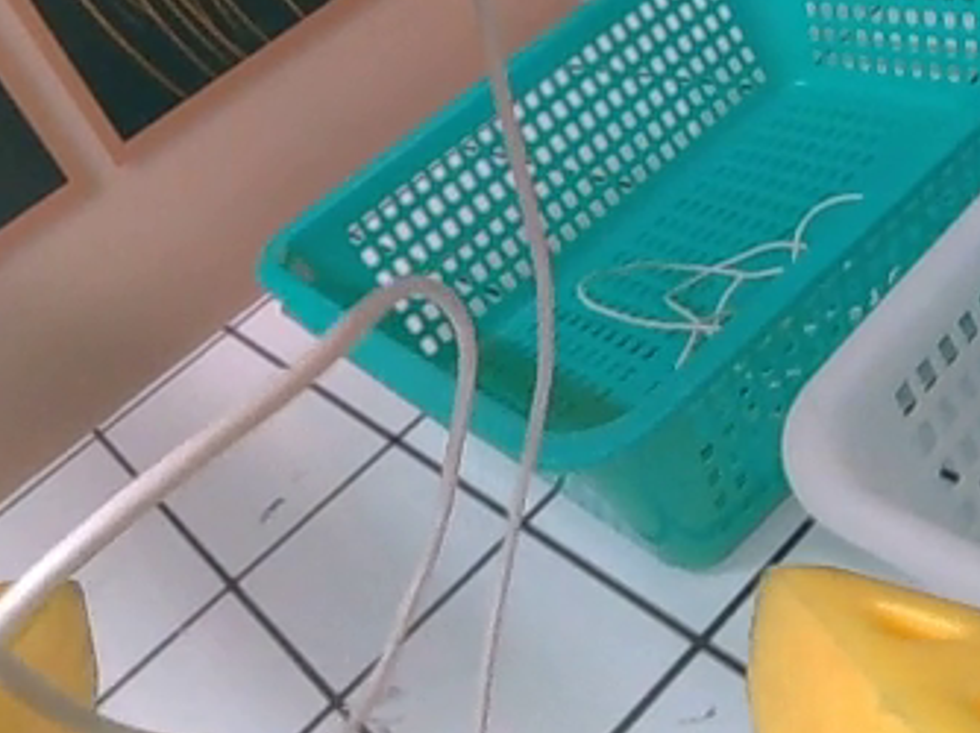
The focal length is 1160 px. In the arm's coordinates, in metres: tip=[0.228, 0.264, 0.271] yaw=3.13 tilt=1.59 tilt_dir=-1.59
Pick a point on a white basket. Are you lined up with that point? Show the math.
White basket: at (960, 441)
Going straight down, the gripper lands at: (421, 633)
Offset right in the image ≈ 0.086 m
Offset up in the image ≈ 0.196 m
Image right, in the arm's axes = (cos(yaw), sin(yaw)) = (cos(3.13), sin(3.13)) = (-1.000, 0.012)
Image up, in the arm's axes = (-sin(yaw), cos(yaw)) = (-0.012, -1.000)
Move = offset right × image right + offset up × image up = 0.086 × (-1.000, 0.012) + 0.196 × (-0.012, -1.000) = (-0.088, -0.195) m
New position = tip + move = (0.228, 0.264) + (-0.088, -0.195) = (0.140, 0.069) m
Length of the move = √((-0.088)² + (-0.195)²) = 0.214 m
Lined up (within 0.02 m)? 0.214 ≥ 0.02, so no
